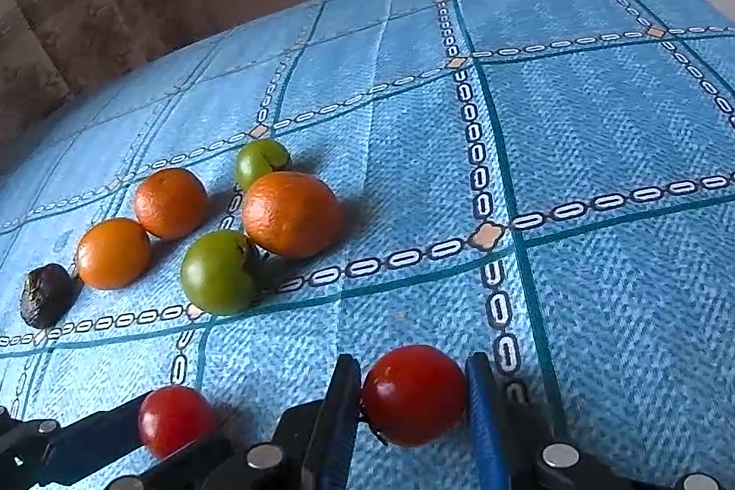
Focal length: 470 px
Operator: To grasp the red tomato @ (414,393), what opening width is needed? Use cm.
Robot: ~3 cm.
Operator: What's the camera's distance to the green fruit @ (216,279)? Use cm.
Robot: ~16 cm.
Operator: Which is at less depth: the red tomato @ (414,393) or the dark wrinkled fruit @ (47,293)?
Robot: The red tomato.
